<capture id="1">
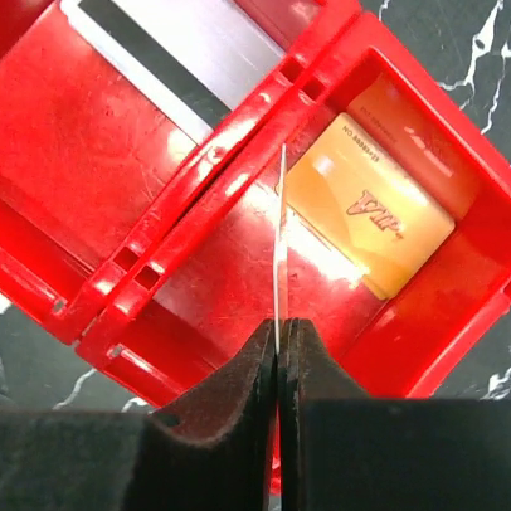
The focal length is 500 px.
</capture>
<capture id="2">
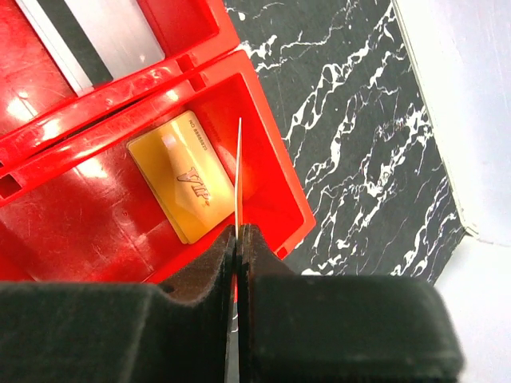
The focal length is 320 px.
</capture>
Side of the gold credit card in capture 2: left.
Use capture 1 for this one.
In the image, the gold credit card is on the right.
